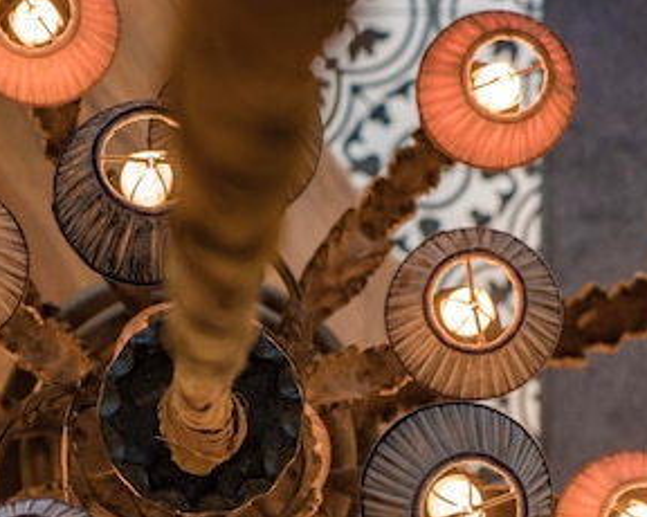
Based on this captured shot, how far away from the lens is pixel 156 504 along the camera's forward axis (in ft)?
3.75

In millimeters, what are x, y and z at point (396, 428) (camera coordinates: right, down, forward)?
(61, 143, 1158)

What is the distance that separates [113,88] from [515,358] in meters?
1.23

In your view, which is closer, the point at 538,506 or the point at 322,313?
the point at 538,506

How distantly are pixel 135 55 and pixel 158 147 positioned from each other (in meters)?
1.11

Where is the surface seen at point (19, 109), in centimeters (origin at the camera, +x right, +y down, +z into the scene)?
(-51, -25, 228)

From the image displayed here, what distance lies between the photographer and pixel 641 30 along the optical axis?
9.58ft

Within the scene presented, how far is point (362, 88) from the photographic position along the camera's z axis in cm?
284

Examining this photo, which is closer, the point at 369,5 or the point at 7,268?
the point at 7,268

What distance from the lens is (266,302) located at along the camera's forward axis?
171 cm

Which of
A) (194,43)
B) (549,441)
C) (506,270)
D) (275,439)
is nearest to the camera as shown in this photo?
(194,43)

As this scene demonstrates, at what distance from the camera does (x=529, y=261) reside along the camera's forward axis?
4.23 feet

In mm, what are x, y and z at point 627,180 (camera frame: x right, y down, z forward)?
(607, -152, 2853)

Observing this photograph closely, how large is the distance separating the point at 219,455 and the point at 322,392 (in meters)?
0.35

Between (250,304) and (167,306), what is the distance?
1.67 feet

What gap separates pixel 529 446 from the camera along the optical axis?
1.19 meters

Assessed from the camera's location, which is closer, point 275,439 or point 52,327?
point 275,439

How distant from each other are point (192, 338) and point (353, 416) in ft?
2.71

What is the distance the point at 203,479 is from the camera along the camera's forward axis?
1075mm

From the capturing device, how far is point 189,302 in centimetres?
65

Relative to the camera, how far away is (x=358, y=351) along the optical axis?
134 cm

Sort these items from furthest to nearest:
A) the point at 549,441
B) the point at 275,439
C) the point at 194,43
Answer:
1. the point at 549,441
2. the point at 275,439
3. the point at 194,43

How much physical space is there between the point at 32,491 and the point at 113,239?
10.4 inches
